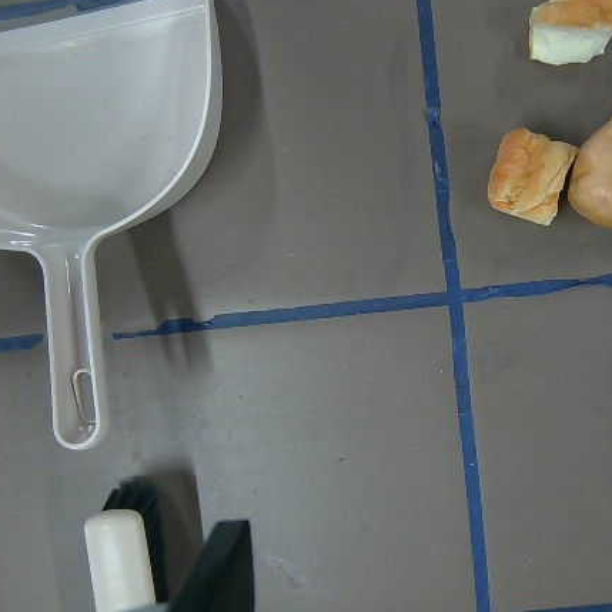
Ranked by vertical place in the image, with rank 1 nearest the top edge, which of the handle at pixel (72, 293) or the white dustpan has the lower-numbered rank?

The white dustpan.

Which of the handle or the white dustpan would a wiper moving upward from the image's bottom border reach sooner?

The handle.

